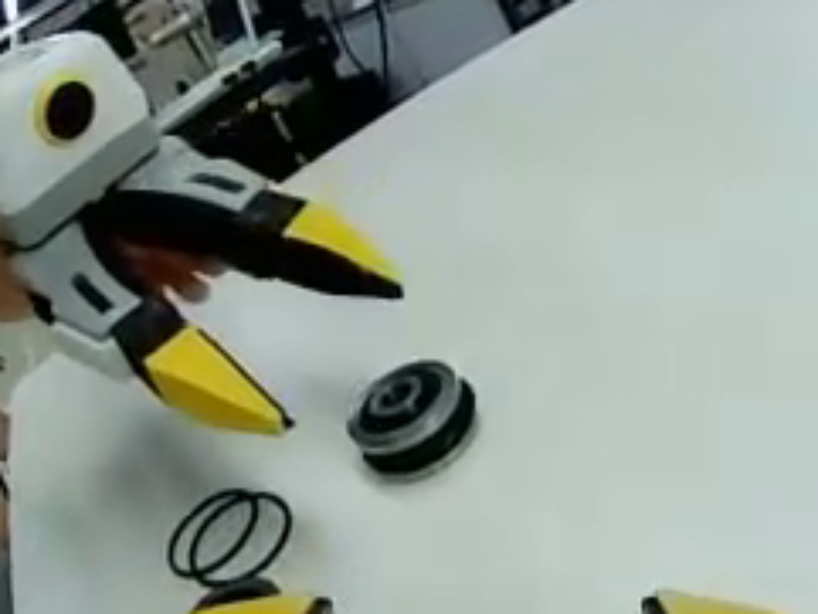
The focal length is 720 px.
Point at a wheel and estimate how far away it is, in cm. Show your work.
Position in the image: (409, 415)
Opposite edges: (367, 465), (456, 376)
Size in the image = √((456 - 367)² + (465 - 376)²) = 126 px
True size ≈ 4.2 cm
Distance = focal length · true size / size in the image = 720 · 4.2 / 126 = 24.0 cm
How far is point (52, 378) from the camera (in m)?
0.508
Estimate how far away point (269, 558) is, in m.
0.225
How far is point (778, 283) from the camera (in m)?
0.232
